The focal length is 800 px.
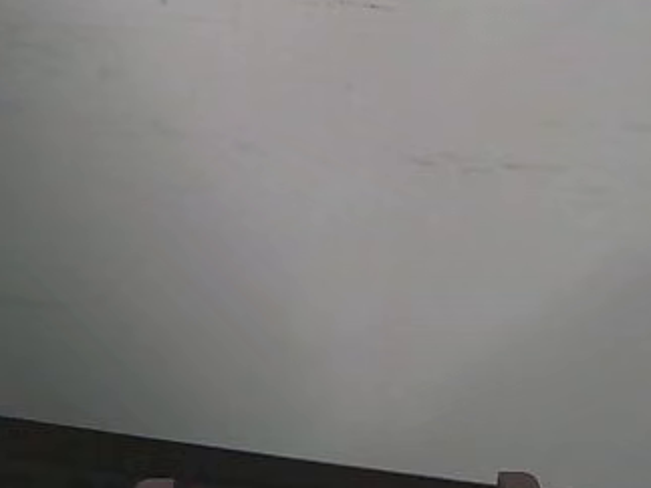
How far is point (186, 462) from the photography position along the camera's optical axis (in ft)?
1.44

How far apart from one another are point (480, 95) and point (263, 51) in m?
0.19

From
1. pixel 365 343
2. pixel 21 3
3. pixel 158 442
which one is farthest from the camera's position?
pixel 365 343

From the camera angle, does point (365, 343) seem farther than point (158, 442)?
Yes

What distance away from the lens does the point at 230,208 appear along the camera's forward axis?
71.9cm

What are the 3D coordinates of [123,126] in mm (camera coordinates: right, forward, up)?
(-181, 698, 106)

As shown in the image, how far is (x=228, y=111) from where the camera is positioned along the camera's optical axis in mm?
696

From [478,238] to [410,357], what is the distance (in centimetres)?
13.0

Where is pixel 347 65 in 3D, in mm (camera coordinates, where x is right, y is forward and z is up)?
(19, 685, 155)

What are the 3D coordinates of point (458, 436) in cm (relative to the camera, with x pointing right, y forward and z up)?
(12.7, 78.3, -18.5)

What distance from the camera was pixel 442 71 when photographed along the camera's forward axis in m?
0.69

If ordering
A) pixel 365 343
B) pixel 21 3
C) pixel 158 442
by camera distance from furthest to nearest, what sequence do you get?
pixel 365 343 > pixel 21 3 > pixel 158 442

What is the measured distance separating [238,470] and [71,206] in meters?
0.37

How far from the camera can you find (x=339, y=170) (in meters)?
0.71

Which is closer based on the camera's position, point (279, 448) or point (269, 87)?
point (269, 87)

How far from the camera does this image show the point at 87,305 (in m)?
0.74

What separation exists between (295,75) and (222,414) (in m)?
0.33

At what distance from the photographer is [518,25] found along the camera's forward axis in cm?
67.6

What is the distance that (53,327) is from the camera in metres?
0.75

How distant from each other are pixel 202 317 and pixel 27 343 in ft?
0.57

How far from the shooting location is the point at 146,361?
76.0cm

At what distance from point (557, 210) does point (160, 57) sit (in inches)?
14.85
